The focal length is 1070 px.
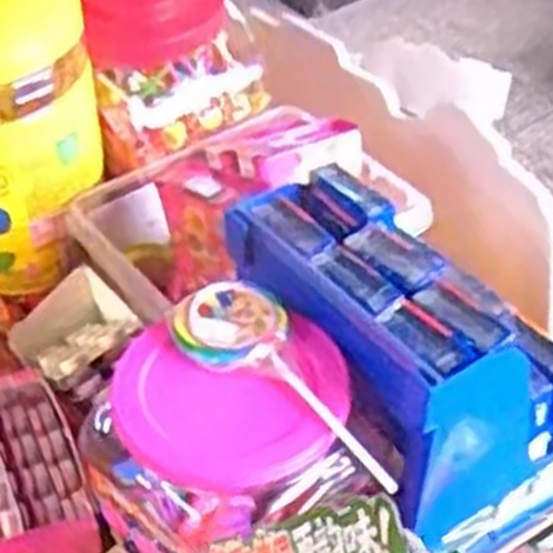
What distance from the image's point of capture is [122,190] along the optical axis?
74.0 cm

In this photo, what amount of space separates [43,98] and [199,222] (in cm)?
12.3

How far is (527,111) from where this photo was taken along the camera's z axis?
2.585 meters

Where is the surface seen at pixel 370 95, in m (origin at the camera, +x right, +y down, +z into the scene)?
(0.069, -0.133, 0.831)

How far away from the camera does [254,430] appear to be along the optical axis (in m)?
0.517

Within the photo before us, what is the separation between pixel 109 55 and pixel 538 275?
13.27 inches

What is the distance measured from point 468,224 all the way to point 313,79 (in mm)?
177

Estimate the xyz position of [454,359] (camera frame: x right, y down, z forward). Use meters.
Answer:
(0.083, 0.039, 0.507)

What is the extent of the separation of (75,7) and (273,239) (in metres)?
0.221

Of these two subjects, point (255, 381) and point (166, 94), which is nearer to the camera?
point (255, 381)

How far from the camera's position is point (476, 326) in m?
0.519

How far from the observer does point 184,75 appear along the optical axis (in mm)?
787

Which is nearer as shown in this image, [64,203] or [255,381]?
[255,381]

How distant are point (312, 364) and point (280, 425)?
38mm

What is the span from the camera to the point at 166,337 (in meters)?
0.550

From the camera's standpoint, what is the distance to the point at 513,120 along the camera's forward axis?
2584 millimetres

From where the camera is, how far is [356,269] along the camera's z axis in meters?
0.556

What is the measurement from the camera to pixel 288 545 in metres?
0.354

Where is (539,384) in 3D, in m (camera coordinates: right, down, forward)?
(0.138, 0.057, 0.572)

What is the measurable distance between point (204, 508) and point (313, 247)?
148 mm
